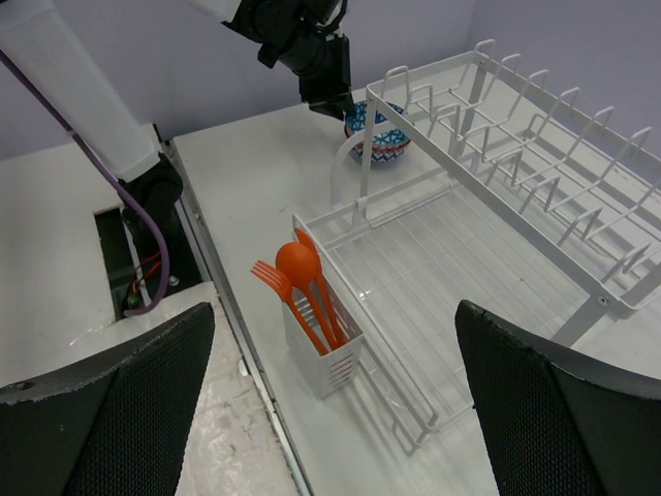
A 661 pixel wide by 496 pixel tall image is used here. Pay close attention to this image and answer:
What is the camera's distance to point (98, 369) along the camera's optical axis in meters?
0.087

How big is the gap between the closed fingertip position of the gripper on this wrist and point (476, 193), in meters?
0.227

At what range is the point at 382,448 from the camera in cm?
42.3

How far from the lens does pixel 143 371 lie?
95mm

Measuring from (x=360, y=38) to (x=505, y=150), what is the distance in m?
0.376

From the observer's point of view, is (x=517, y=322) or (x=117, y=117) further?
(x=517, y=322)

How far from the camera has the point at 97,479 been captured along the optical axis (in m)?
0.078

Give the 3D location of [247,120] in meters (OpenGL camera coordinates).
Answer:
(-0.176, 0.258, -0.779)

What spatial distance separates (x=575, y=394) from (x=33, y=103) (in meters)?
0.824

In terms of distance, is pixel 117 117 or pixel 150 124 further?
pixel 150 124

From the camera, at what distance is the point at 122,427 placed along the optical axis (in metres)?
0.087

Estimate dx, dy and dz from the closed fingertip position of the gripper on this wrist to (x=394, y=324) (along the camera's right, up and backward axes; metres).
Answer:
(0.071, -0.071, -0.361)

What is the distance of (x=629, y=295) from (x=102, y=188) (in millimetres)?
736

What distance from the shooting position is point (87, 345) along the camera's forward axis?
1.593 ft

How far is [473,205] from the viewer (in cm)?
64.7

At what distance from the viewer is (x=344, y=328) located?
42.3cm

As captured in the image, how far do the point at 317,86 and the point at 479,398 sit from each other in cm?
53.0

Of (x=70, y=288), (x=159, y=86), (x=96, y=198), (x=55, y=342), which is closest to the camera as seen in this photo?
(x=55, y=342)

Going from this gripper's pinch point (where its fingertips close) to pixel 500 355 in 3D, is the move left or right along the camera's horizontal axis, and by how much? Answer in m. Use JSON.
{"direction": "right", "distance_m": 0.046}

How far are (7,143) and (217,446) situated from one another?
0.625 m

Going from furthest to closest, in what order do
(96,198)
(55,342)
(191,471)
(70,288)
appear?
(96,198) → (70,288) → (55,342) → (191,471)

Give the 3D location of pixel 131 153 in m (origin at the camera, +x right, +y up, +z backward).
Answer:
(-0.228, 0.111, -0.444)

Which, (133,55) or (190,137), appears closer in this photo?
(133,55)

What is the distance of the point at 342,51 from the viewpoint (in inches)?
21.30

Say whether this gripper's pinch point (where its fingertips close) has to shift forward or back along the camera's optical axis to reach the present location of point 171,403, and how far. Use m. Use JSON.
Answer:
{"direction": "back", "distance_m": 0.037}

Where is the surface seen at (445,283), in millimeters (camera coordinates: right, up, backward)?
(145, -40, -552)
